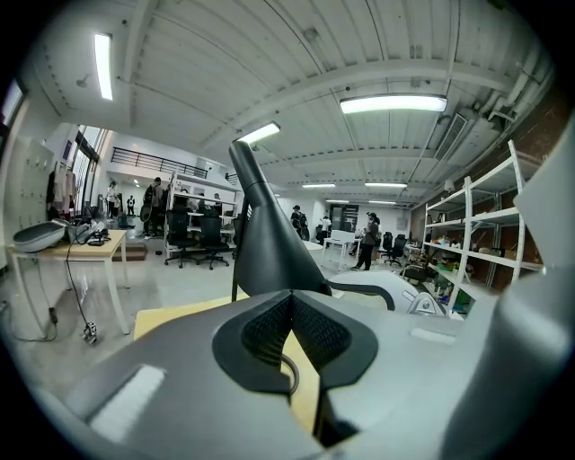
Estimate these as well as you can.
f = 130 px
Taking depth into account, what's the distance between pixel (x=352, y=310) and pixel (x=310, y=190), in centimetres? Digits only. 799.8
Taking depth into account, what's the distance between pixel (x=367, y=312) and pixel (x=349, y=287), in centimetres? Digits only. 9.0
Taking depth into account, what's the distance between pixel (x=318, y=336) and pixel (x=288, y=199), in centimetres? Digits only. 789.4
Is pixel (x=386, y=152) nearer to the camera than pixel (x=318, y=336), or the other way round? pixel (x=318, y=336)
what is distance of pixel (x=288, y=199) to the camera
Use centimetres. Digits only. 778.8
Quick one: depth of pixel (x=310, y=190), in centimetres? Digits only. 772.9
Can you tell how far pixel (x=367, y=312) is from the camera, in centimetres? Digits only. 6.8
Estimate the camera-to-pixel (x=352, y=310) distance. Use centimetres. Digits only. 7.2
